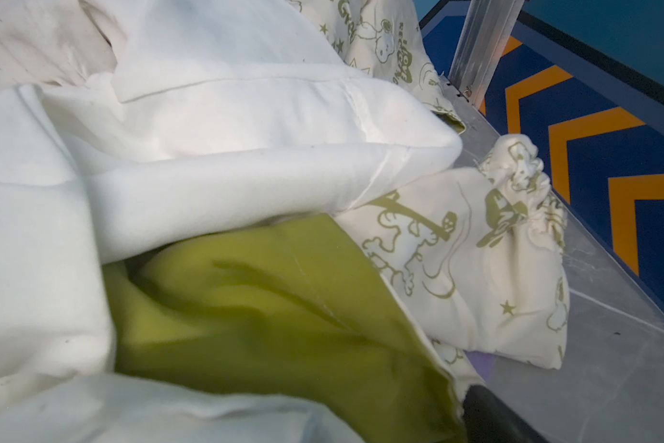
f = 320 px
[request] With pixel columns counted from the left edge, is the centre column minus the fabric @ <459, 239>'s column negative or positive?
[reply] negative
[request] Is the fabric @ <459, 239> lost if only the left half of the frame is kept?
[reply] yes
